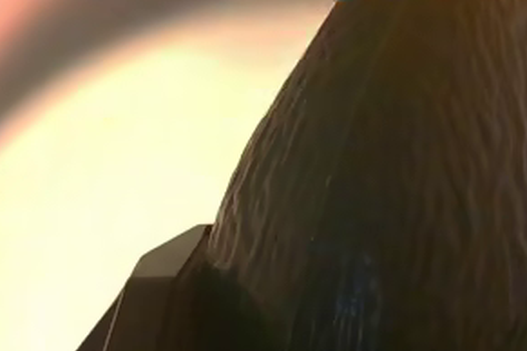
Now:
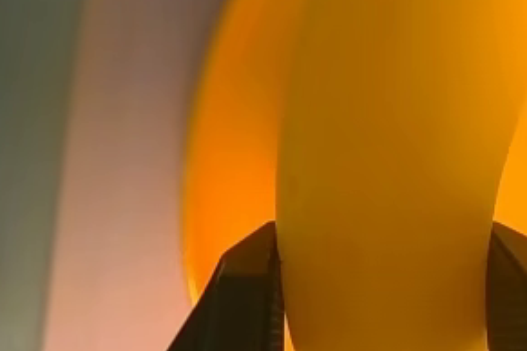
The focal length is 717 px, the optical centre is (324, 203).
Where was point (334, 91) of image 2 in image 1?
out of view
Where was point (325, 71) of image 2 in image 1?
out of view
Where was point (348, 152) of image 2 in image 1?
out of view
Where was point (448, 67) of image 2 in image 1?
out of view
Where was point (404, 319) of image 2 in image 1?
out of view
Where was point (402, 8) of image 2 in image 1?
out of view
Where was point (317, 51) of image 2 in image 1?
out of view
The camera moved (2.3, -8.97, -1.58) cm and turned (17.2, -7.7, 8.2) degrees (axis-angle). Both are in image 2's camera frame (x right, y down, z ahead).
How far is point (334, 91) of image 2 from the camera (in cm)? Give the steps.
In image 1: out of view, so can't triangulate
Depth ≈ 10.8 cm
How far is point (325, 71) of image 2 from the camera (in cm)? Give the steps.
In image 1: out of view, so can't triangulate
Depth ≈ 10.8 cm
